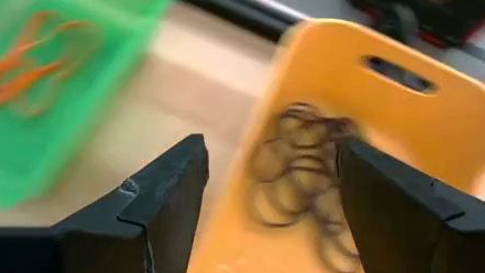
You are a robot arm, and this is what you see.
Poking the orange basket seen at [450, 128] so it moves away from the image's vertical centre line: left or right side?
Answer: left
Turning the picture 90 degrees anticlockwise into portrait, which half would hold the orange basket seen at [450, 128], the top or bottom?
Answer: top
